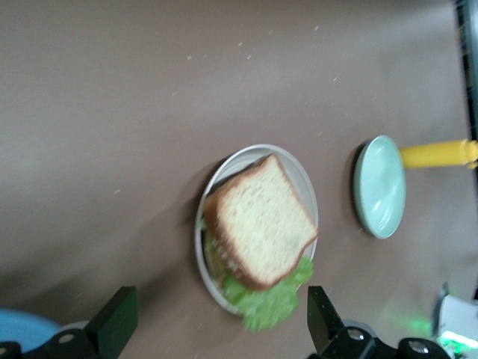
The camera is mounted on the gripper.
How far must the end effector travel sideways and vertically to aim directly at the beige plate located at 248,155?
right 0.7 in, up 3.1 in
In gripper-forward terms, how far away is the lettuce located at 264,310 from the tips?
about 5.5 in
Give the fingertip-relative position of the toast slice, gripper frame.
right 1.2 in, up 0.2 in, forward 5.3 in
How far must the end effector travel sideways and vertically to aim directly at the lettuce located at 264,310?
right 1.4 in, down 3.5 in
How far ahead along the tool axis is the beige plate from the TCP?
about 7.7 in
